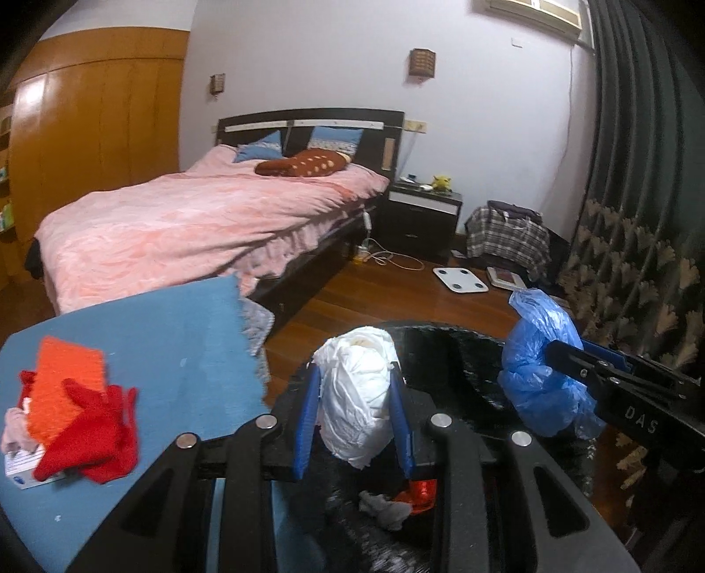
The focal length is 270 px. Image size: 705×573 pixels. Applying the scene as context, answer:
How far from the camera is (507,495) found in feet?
0.158

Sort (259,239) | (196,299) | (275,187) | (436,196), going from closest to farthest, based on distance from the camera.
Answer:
(196,299) < (259,239) < (275,187) < (436,196)

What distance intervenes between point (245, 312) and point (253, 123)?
2403 millimetres

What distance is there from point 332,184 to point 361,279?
1.776 feet

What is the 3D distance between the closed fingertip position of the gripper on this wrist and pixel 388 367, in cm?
2.5

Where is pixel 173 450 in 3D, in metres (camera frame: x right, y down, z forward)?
(-0.050, 0.042, 0.055)

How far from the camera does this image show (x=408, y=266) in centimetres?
169.8

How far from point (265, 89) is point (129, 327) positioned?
260.1 centimetres

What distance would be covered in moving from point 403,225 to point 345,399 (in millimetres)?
1744

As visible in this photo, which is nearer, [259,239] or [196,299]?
[196,299]

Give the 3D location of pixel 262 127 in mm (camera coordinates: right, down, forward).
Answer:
(-822, -1591, 2015)

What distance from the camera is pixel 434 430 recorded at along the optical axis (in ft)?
0.234

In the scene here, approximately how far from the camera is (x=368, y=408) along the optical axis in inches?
3.91

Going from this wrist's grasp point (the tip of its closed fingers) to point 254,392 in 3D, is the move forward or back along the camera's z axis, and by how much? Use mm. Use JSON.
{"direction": "forward", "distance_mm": 135}

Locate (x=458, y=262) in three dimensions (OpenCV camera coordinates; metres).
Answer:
(0.764, -0.278, 1.822)

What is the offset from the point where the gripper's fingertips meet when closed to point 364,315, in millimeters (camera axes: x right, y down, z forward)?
(54, 33, 1095)

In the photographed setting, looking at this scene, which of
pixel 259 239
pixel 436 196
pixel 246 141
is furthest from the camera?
pixel 246 141

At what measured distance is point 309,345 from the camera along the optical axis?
1.035 m

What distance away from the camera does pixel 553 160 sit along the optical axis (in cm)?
138.8

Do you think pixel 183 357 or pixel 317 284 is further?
pixel 317 284

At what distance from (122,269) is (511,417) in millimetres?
805

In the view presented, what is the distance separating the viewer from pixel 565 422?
4.95 inches

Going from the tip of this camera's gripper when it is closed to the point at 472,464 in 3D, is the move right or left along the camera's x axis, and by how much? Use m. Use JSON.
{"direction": "right", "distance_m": 0.031}

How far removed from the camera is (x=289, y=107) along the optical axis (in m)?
1.899

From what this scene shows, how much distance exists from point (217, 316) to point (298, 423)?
0.323m

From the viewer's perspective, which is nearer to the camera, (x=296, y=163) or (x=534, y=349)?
(x=534, y=349)

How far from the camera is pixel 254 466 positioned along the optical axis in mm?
55
